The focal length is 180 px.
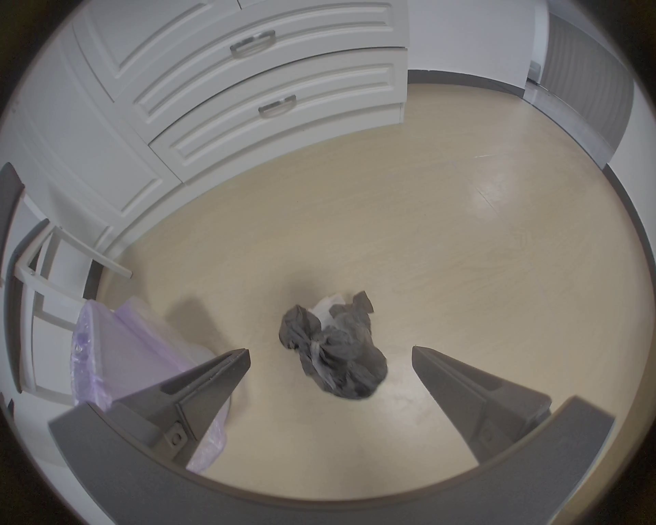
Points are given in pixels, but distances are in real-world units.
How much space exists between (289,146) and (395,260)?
495mm

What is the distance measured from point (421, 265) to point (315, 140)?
50.8 centimetres

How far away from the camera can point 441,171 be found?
0.378 m

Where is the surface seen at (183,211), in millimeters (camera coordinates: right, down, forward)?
(-547, -196, 545)

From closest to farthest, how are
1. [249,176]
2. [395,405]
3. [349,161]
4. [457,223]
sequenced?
[395,405], [457,223], [349,161], [249,176]

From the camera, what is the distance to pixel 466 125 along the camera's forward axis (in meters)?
0.461

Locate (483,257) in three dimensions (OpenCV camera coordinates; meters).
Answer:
(0.299, -0.010, 0.272)

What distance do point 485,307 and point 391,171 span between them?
0.367m

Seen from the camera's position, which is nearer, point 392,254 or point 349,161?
point 392,254

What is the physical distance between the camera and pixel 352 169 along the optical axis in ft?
1.417

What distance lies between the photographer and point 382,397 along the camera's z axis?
0.220 m

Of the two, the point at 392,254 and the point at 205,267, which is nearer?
the point at 392,254

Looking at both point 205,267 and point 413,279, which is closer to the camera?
point 413,279

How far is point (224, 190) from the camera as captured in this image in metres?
0.525

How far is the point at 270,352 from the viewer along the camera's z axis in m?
0.283

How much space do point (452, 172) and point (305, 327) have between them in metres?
0.500

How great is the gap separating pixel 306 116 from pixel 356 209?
33.9 cm

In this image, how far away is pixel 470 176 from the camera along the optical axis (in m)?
0.355

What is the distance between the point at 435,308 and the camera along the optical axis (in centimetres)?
25.9

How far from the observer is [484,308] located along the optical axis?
0.781ft

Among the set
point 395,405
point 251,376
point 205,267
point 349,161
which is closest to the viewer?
point 395,405

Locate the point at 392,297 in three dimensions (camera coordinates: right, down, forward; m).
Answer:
(0.108, 0.057, 0.282)

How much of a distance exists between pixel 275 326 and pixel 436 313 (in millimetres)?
276
